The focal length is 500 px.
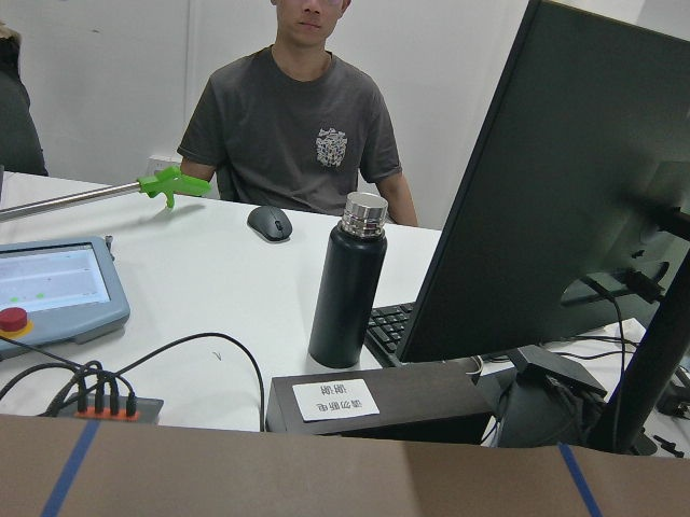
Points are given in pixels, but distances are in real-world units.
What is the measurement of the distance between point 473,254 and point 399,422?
0.627ft

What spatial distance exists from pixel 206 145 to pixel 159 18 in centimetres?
101.4

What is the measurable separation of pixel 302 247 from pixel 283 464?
1.857 ft

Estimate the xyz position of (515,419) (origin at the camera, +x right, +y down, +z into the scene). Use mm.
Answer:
(194, 186, 570)

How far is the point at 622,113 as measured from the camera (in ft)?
1.30

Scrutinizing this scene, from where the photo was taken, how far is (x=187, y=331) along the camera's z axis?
2.161ft

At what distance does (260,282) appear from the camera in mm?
793

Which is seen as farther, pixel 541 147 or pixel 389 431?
pixel 389 431

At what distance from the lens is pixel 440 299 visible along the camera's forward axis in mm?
436

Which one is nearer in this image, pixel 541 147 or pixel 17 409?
pixel 541 147

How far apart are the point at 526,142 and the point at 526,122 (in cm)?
1.7

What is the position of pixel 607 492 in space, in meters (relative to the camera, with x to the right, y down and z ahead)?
(0.219, 0.198, 0.416)

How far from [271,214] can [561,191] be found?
62.3cm

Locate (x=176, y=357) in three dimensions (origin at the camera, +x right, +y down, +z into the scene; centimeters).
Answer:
(-21.0, 12.4, 61.5)

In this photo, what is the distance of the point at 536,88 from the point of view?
0.35 meters

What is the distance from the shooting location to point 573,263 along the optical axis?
487 millimetres

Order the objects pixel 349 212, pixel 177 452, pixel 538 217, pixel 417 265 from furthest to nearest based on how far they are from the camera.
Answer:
1. pixel 417 265
2. pixel 349 212
3. pixel 538 217
4. pixel 177 452

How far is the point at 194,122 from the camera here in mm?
1230

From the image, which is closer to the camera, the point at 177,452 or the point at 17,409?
the point at 177,452

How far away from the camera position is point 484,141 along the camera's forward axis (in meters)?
0.36

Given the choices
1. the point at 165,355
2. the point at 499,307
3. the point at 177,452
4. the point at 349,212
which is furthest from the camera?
the point at 165,355

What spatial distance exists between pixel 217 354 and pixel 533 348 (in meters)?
0.41

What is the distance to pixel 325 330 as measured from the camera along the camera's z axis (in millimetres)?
628
